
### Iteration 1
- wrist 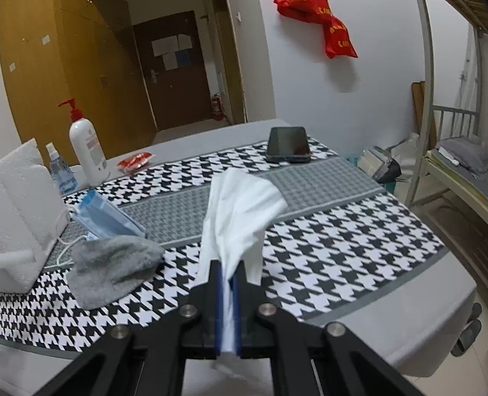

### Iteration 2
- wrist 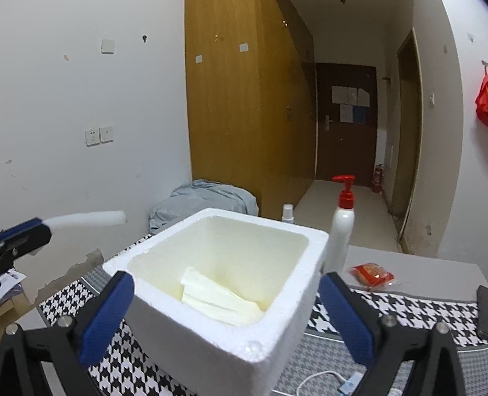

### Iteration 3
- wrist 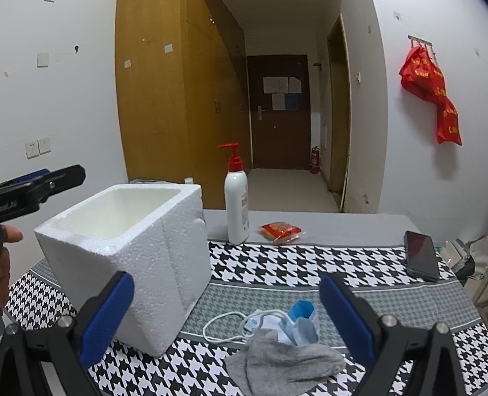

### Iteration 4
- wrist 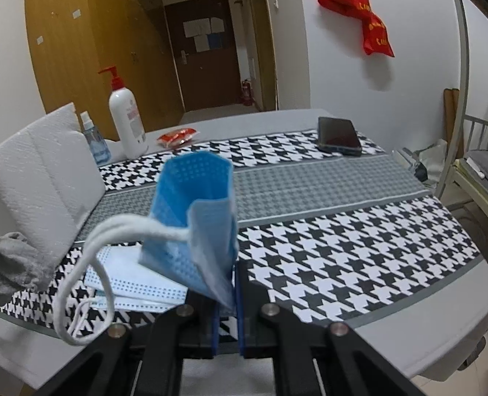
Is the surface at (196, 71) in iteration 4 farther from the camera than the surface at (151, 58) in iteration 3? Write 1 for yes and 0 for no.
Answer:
1
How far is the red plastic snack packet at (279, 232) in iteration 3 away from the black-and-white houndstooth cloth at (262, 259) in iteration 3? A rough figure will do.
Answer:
7 cm
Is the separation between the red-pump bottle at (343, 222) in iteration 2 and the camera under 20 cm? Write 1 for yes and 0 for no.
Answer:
0
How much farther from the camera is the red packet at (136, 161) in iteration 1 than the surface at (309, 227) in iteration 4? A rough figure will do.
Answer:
20 cm
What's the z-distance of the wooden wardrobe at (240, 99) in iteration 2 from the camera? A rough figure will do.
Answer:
138 cm
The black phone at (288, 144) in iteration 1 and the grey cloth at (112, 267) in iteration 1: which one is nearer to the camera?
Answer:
the grey cloth
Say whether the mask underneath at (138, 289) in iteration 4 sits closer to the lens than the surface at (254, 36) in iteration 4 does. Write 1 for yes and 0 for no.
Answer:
1
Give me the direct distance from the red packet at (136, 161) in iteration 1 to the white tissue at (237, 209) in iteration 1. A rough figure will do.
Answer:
36 cm
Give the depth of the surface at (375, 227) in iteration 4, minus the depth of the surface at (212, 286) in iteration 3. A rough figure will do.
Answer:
-13 cm
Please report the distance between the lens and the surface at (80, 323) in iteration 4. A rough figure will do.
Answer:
14 cm
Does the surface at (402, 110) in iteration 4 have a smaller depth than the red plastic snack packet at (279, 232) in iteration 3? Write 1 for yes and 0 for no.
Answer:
0
